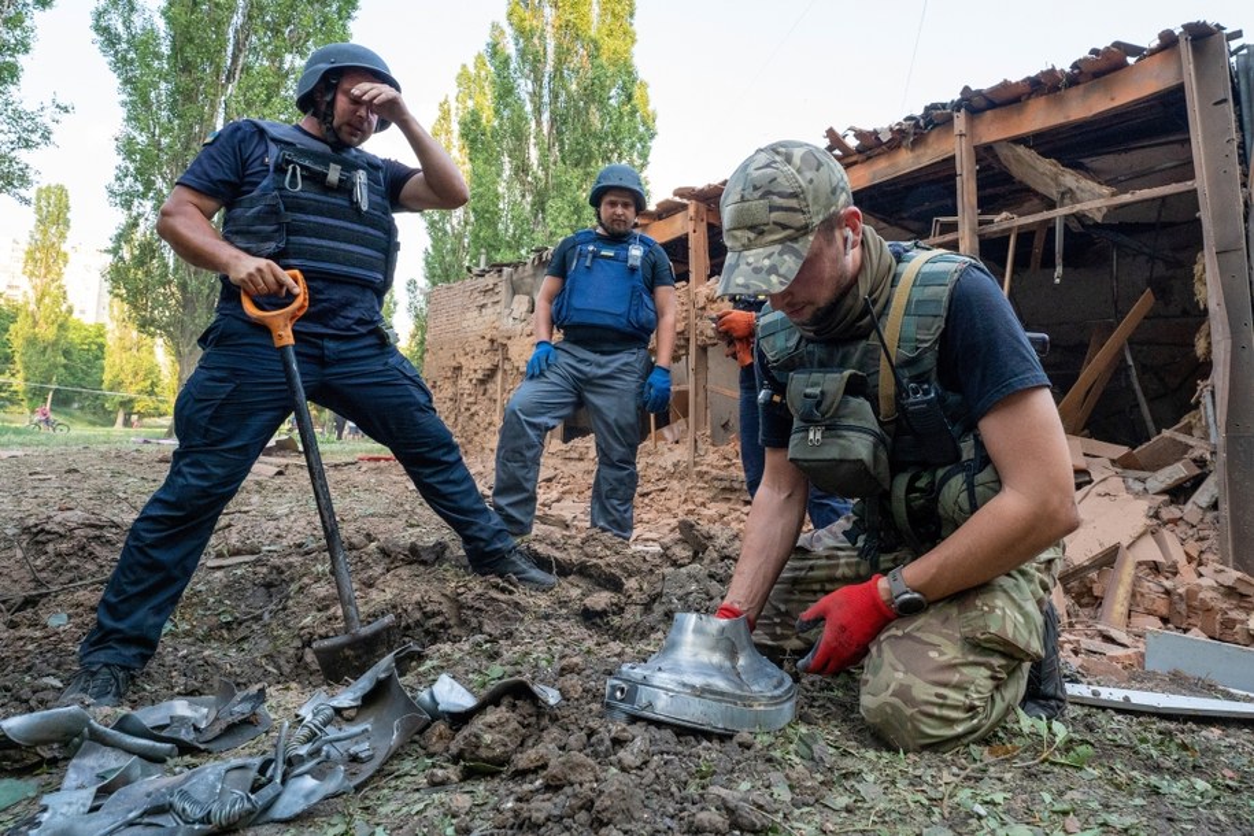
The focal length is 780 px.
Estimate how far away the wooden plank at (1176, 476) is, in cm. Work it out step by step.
Opposite edges: (1145, 489), (1196, 464)
True size ≈ 38.4 cm
Size in the image = √((1196 - 1145)² + (489 - 464)²) = 57 px
Depth = focal length · true size / size in the image = 780 · 38.4 / 57 = 525.5 cm
